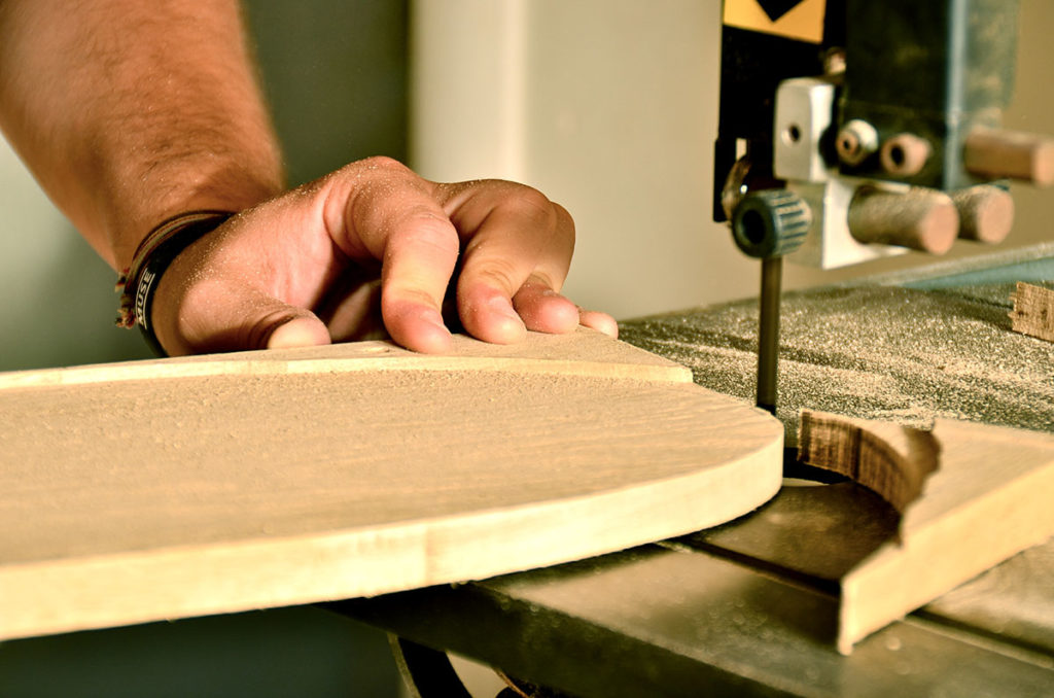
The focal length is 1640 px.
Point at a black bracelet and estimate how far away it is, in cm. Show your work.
Pixel: (156, 266)
Edges: (121, 325), (194, 211)
Apparent size = √((194 - 121)² + (325 - 211)²) = 135 px
Actual size ≈ 4.0 cm
Depth = focal length · actual size / apparent size = 1640 · 4.0 / 135 = 48.6 cm
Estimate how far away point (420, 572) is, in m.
0.307
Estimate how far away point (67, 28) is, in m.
0.560
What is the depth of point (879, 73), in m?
0.331
